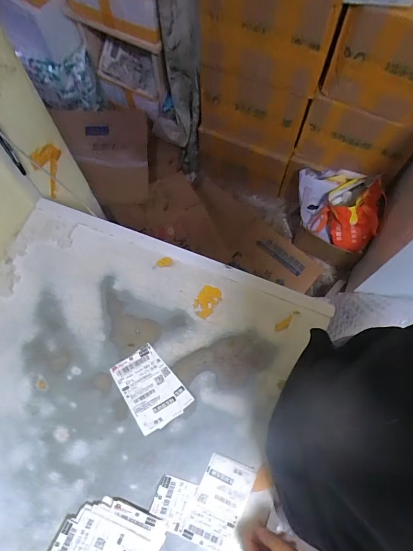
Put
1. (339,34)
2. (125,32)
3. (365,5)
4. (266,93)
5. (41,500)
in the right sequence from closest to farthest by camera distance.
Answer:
(41,500) → (365,5) → (339,34) → (266,93) → (125,32)

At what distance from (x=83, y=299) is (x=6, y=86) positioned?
396 mm

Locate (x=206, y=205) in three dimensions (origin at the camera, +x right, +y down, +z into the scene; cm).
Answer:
(0.5, -28.7, 155.3)

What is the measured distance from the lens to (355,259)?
55.97 inches

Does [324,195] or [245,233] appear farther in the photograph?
[245,233]

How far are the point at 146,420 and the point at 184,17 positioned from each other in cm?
118.7

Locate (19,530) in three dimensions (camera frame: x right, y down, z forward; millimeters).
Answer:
(-285, 390, 489)

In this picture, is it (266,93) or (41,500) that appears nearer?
(41,500)

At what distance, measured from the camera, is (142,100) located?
61.18 inches

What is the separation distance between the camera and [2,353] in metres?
0.605

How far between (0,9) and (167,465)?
1.633m

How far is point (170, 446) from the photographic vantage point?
538 mm

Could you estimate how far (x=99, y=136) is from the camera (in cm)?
157.9

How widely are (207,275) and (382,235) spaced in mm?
825

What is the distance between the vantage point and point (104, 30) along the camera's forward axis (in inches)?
55.68

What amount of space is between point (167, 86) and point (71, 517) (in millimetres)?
1440

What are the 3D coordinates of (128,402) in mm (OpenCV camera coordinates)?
(-132, 218, 566)

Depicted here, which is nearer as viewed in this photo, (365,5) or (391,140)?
(365,5)

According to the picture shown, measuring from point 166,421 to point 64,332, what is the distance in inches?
9.49

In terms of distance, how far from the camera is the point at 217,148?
1.464m

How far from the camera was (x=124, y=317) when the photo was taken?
62.6 centimetres

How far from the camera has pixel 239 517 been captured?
0.493 meters

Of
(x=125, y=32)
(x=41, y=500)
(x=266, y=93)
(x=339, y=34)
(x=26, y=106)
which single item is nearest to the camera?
(x=41, y=500)
